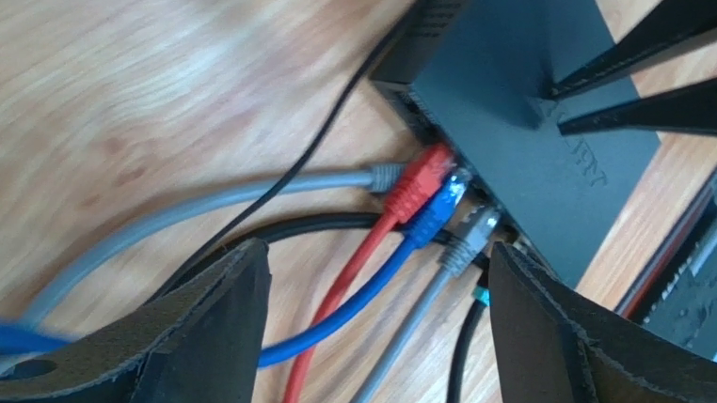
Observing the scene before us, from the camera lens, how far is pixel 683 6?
193mm

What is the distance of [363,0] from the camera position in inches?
8.92

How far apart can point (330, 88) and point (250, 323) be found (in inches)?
4.71

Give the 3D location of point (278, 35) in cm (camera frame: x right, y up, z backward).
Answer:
(-2.7, 5.7, -21.0)

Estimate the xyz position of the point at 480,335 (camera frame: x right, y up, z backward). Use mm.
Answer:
(63, -69, -313)

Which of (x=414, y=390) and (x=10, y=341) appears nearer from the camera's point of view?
(x=10, y=341)

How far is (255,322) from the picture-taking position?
13.3 centimetres

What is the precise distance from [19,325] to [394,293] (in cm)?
14.5

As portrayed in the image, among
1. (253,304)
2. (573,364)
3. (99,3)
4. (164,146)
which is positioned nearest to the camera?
(573,364)

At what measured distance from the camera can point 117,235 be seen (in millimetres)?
192

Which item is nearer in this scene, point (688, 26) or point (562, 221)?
point (688, 26)

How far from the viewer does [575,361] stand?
0.084 m

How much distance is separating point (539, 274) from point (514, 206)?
0.486ft

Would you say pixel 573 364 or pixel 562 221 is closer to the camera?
pixel 573 364

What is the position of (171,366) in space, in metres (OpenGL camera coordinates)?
(-0.025, -0.022, -0.082)

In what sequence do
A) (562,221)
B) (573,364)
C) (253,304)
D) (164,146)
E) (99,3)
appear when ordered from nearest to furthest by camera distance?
(573,364) < (253,304) < (99,3) < (164,146) < (562,221)

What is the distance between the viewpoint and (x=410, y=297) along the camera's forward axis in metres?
0.276

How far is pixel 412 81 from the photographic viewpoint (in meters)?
0.215

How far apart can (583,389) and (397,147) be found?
178mm

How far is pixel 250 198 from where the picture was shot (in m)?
0.216

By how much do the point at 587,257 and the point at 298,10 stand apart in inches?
7.63

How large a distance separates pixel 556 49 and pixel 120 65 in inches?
6.87

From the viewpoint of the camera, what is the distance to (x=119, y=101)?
185mm
